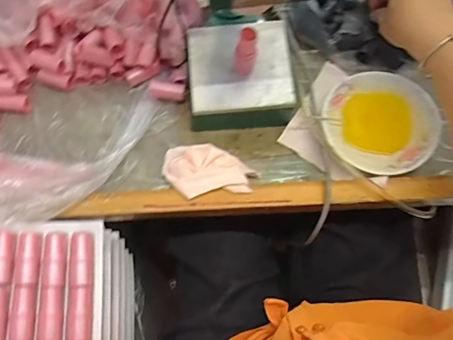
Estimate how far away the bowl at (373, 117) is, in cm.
49.0
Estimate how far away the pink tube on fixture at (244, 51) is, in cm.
46.7
